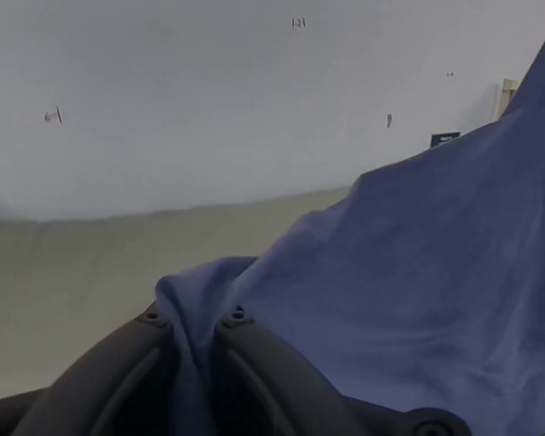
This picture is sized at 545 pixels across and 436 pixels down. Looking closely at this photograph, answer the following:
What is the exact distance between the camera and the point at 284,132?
2.897 ft

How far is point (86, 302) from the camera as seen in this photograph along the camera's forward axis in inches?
20.79

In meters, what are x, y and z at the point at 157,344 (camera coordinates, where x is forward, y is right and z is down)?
(0.083, -0.030, 0.036)

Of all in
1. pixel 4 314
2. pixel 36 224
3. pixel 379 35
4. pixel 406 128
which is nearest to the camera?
pixel 4 314

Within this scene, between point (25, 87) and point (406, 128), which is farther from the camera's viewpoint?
point (406, 128)

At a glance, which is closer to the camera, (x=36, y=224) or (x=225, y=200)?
(x=36, y=224)

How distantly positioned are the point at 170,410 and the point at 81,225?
2.552 ft

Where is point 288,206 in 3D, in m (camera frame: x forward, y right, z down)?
(0.883, 0.044, -0.031)

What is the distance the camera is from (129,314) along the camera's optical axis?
0.52 meters

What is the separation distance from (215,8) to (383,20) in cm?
49.2

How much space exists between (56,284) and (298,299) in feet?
1.98

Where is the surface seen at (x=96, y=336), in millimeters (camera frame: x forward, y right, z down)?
(471, -277, 209)

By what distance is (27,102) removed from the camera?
59.8cm

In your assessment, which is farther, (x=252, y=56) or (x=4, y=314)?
(x=252, y=56)

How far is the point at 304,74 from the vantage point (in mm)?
813

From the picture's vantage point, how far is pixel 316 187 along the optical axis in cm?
102.2

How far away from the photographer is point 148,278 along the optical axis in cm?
60.7

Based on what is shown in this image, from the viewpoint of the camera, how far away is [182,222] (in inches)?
31.02

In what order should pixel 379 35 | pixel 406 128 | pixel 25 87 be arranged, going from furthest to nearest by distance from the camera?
pixel 406 128
pixel 379 35
pixel 25 87

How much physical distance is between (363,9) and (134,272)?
0.88 meters

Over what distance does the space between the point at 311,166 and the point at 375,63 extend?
1.190 ft

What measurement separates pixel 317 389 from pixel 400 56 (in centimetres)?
104.1

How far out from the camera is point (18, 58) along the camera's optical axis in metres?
0.54
